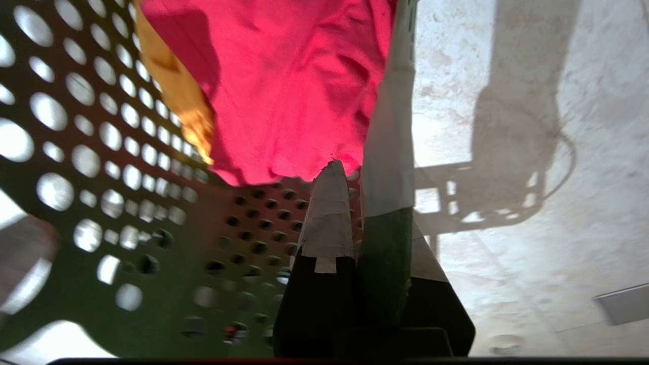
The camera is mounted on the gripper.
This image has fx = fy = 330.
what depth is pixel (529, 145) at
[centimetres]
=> About 50.5 cm.
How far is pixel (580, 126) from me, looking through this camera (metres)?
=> 0.483 m or so.
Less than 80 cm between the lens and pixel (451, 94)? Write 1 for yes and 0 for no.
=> 1
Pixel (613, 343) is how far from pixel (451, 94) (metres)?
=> Close to 0.801 m.
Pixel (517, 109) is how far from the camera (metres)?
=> About 0.477 m.
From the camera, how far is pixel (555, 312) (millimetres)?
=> It's about 745 mm away.
